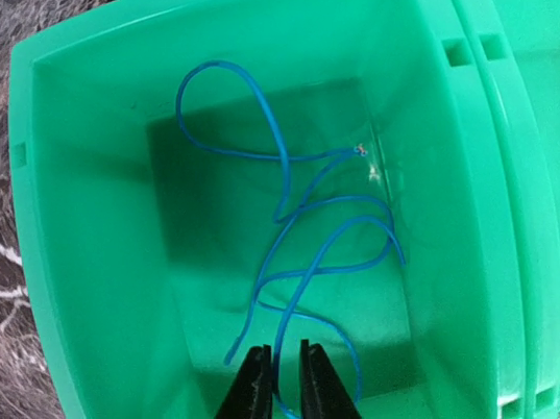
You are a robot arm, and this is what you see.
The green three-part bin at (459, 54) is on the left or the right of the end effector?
right
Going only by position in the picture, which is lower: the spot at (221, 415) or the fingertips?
the spot at (221, 415)
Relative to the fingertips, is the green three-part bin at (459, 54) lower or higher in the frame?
higher
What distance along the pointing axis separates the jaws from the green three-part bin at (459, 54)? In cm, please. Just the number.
1.5
